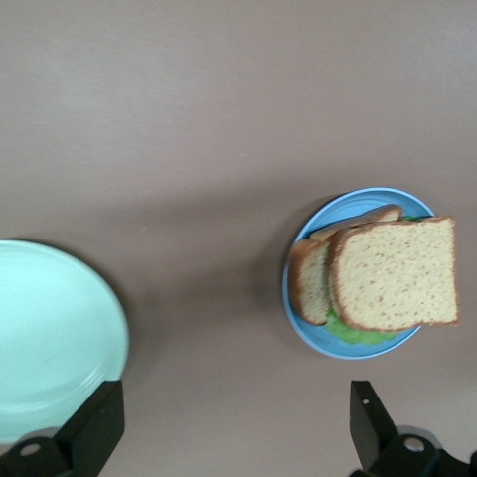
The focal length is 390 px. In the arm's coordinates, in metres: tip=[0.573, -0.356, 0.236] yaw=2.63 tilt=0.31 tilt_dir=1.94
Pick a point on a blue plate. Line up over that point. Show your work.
Blue plate: at (355, 203)
Where the gripper would land: (195, 240)
Offset right in the image ≈ 0.173 m
Offset up in the image ≈ 0.027 m
Image right, in the arm's axes = (cos(yaw), sin(yaw)) = (cos(2.63), sin(2.63)) = (-0.872, 0.490)
Image up, in the arm's axes = (-sin(yaw), cos(yaw)) = (-0.490, -0.872)
Move = offset right × image right + offset up × image up = 0.173 × (-0.872, 0.490) + 0.027 × (-0.490, -0.872) = (-0.164, 0.061) m
Goal = tip + move = (0.573, -0.356) + (-0.164, 0.061) = (0.409, -0.295) m
Length of the move = √((-0.164)² + 0.061²) = 0.175 m
Already lined up (within 0.02 m)? 0.175 ≥ 0.02, so no
